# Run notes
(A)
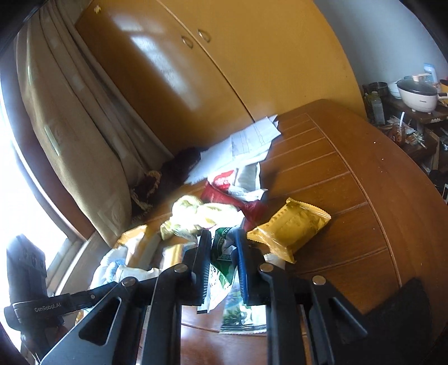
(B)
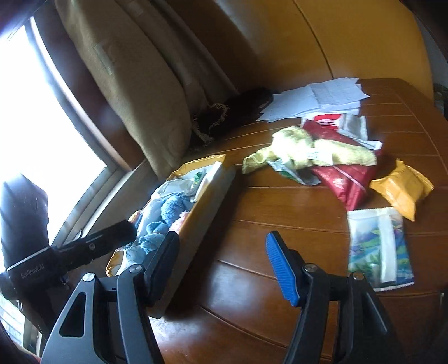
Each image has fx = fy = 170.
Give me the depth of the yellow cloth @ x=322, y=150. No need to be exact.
about 17 cm
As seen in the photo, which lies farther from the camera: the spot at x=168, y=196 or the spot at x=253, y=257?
the spot at x=168, y=196
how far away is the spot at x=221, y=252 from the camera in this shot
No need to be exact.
about 22 cm
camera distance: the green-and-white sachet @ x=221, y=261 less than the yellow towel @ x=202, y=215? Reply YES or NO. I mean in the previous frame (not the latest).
YES
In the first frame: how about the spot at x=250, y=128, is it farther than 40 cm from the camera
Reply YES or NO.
YES
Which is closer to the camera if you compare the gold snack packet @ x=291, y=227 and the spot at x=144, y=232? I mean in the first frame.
the gold snack packet @ x=291, y=227
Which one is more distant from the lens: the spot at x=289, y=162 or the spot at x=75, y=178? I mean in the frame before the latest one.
the spot at x=75, y=178
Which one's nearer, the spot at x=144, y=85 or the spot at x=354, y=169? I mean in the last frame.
the spot at x=354, y=169
